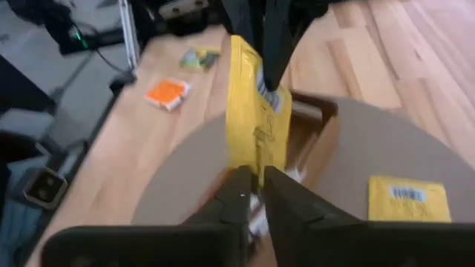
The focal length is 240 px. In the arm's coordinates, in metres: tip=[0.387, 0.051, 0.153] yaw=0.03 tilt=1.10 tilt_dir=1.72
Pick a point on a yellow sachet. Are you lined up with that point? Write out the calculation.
Yellow sachet: at (406, 199)
Spot straight below the gripper: (287, 264)
Gap right in the picture ≈ 0.122 m
Gap up in the picture ≈ 0.048 m
Picture right, in the arm's axes = (cos(yaw), sin(yaw)) = (cos(0.03), sin(0.03)) = (1.000, 0.030)
Picture up, in the arm's axes = (-sin(yaw), cos(yaw)) = (-0.030, 1.000)
Move = gap right × picture right + gap up × picture up = 0.122 × (1.000, 0.030) + 0.048 × (-0.030, 1.000) = (0.121, 0.052) m
New position = tip + move = (0.387, 0.051) + (0.121, 0.052) = (0.508, 0.103) m
Length of the move = √(0.121² + 0.052²) = 0.132 m
Lined up (within 0.02 m)? 0.132 ≥ 0.02, so no
